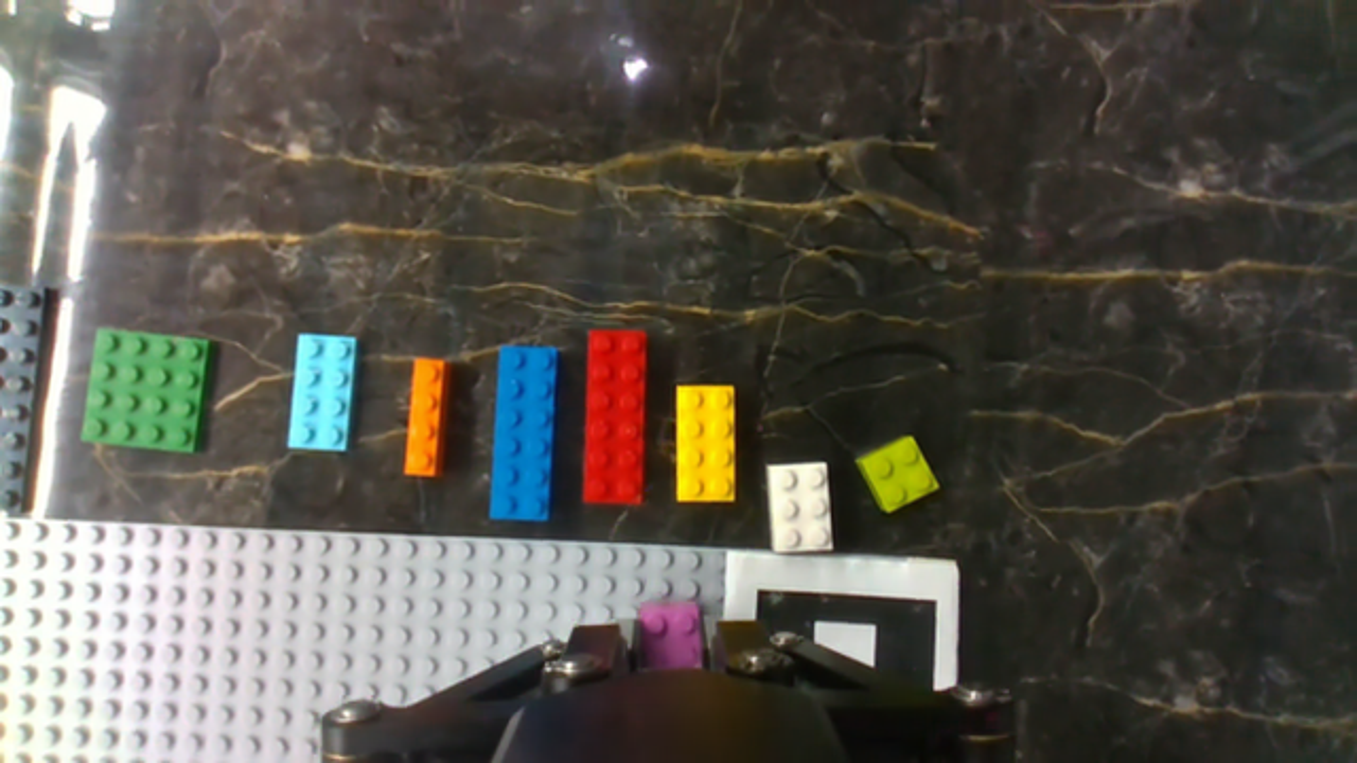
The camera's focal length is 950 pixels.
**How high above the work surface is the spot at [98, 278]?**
0 mm.

